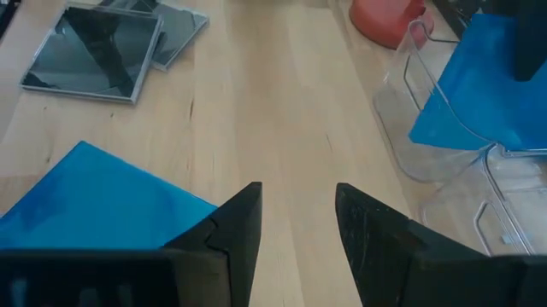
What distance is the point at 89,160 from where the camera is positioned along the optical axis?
0.904 feet

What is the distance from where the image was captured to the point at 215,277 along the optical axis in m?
0.05

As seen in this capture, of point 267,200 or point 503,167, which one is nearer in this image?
point 267,200

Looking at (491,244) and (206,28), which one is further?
(206,28)

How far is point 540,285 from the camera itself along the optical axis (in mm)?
35

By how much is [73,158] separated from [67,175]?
19 millimetres

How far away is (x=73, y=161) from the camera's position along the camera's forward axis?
273 mm

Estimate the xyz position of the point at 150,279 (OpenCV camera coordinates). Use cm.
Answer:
(-1.5, 1.5, 3.4)

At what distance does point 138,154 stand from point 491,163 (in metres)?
0.45

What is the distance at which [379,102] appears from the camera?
15.51 inches

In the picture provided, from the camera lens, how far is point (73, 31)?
1.162 ft

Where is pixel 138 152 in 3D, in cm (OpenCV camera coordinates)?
(-14.4, -0.2, 29.4)

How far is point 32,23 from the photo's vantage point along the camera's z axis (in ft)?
1.19

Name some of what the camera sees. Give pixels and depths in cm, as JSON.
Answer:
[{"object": "flat blue case", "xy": [94, 200], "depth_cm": 25.6}]

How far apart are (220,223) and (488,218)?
1.239ft

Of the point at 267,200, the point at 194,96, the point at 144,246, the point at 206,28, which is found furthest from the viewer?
the point at 206,28

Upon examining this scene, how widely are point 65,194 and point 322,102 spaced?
1.009ft

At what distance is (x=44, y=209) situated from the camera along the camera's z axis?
0.24 m
